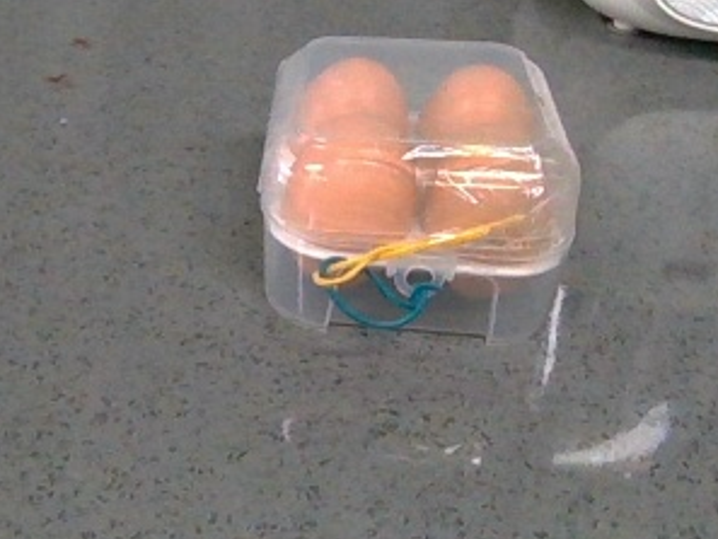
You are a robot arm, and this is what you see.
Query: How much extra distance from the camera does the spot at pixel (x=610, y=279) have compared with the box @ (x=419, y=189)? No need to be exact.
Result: 6 centimetres
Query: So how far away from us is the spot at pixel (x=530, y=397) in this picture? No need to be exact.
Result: 30 centimetres
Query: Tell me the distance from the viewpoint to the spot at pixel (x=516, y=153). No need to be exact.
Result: 30 centimetres
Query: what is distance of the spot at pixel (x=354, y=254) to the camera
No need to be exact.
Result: 30 centimetres
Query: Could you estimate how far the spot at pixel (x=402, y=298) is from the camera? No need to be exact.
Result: 30 centimetres
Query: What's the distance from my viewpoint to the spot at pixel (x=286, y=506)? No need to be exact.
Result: 26 centimetres
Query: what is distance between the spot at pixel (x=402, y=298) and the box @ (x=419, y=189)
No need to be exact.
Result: 3 centimetres
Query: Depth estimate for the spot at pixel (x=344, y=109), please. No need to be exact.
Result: 33 centimetres
